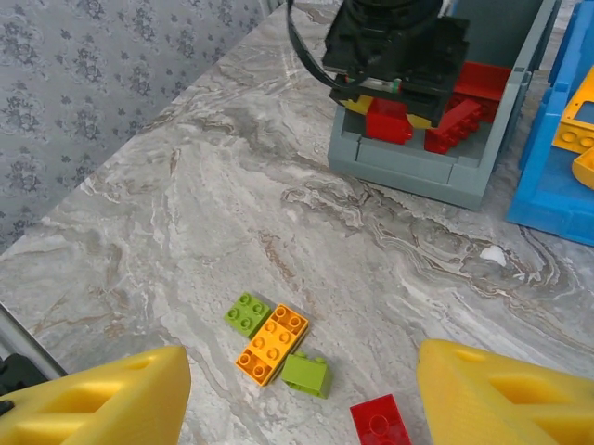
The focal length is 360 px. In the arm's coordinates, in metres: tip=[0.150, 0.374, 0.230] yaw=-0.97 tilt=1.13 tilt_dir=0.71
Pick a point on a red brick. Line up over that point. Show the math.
Red brick: pixel (380, 422)
Spot straight below the gripper: below the image
Error right in the image ≈ 0.008 m
Error up in the image ≈ 0.017 m
Image right, in the arm's axes = (cos(yaw), sin(yaw)) = (cos(-0.97), sin(-0.97)) = (0.565, -0.825)
Image up, in the arm's axes = (-sin(yaw), cos(yaw)) = (0.825, 0.565)
Move = error right × image right + error up × image up = 0.008 × (0.565, -0.825) + 0.017 × (0.825, 0.565) = (0.019, 0.003) m
Target = tip + move = (0.150, 0.374) + (0.019, 0.003) = (0.169, 0.377) m
Length of the move = √(0.019² + 0.003²) = 0.019 m
Already lined up (within 0.02 m)? 0.019 < 0.02, so yes
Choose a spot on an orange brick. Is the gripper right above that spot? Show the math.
Orange brick: pixel (272, 343)
Spot straight below the gripper: below the image
Error right in the image ≈ -0.072 m
Error up in the image ≈ 0.079 m
Image right, in the arm's axes = (cos(yaw), sin(yaw)) = (cos(-0.97), sin(-0.97)) = (0.565, -0.825)
Image up, in the arm's axes = (-sin(yaw), cos(yaw)) = (0.825, 0.565)
Move = error right × image right + error up × image up = -0.072 × (0.565, -0.825) + 0.079 × (0.825, 0.565) = (0.024, 0.104) m
Target = tip + move = (0.150, 0.374) + (0.024, 0.104) = (0.174, 0.478) m
Length of the move = √(0.024² + 0.104²) = 0.107 m
Lined up (within 0.02 m)? 0.107 ≥ 0.02, so no
